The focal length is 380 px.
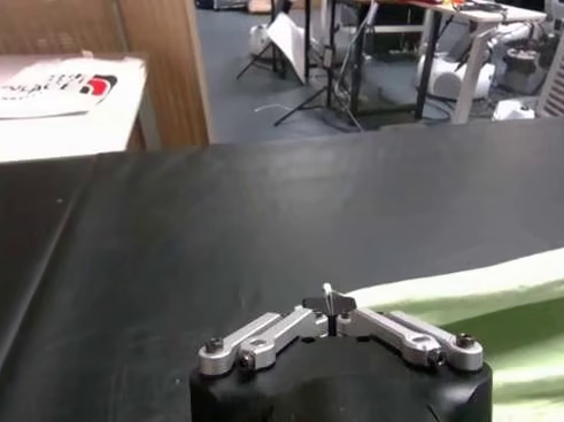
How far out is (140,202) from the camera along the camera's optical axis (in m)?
0.47

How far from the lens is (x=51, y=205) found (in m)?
0.47

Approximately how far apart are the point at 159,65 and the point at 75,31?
11.63 inches

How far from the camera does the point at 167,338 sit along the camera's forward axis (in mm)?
318

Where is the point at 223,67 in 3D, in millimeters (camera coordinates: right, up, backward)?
(-532, 1318, -3506)

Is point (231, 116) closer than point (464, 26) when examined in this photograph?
Yes

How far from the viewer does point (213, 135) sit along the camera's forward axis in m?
1.09

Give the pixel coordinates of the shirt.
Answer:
(542, 310)

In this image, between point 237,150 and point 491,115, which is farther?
point 491,115

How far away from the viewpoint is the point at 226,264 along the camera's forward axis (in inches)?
15.13

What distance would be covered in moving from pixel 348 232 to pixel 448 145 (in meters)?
0.28

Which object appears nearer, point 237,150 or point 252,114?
point 237,150

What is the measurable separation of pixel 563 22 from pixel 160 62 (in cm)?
156.9

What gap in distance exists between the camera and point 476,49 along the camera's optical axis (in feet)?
5.37

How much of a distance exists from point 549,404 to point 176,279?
321 millimetres

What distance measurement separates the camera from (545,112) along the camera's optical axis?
148.1cm

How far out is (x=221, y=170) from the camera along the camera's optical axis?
52.7cm

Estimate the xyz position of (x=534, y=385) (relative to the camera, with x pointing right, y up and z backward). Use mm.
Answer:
(180, -125, -252)
